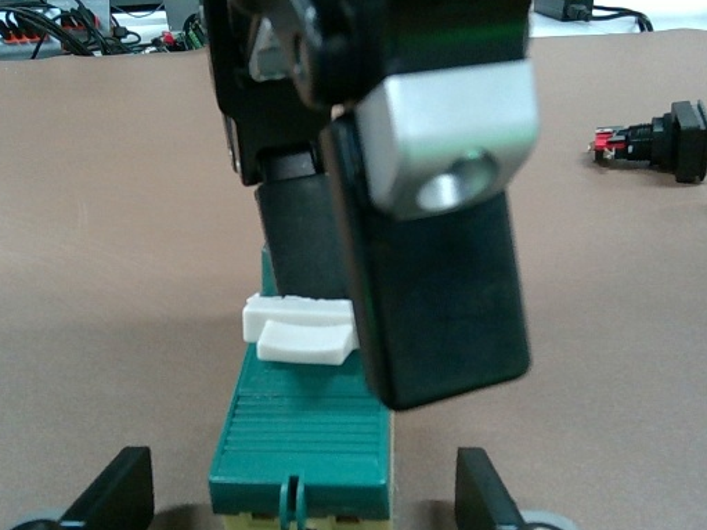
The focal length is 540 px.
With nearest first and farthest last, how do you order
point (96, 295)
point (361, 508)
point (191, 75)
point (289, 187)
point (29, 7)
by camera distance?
1. point (361, 508)
2. point (289, 187)
3. point (96, 295)
4. point (191, 75)
5. point (29, 7)

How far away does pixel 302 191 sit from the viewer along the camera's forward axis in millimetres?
152

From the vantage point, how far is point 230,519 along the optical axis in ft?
0.428

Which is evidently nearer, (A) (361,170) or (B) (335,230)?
(A) (361,170)

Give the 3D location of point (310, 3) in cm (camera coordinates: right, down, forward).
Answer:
(-0.6, -3.7, 7.6)

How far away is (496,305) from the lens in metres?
0.095

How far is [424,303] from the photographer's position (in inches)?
3.62

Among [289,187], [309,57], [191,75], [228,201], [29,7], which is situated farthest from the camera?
[29,7]

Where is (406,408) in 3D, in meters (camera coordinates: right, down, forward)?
(0.009, 0.025, 0.094)

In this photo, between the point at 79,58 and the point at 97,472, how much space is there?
658 millimetres

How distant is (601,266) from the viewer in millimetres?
244

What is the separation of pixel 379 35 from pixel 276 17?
2.1 centimetres

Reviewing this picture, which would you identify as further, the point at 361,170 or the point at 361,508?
the point at 361,508

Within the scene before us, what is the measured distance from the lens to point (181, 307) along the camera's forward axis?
226 mm

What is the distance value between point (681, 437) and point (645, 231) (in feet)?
0.435

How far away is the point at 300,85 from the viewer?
0.270ft

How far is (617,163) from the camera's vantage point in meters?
0.337

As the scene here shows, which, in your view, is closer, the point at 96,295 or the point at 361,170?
the point at 361,170

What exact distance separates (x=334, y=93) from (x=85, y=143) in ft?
1.273

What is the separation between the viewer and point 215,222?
291 millimetres

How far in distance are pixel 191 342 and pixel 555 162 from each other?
0.827 feet

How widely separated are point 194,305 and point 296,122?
109mm

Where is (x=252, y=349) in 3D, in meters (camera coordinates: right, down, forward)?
(-0.030, 0.025, 0.156)
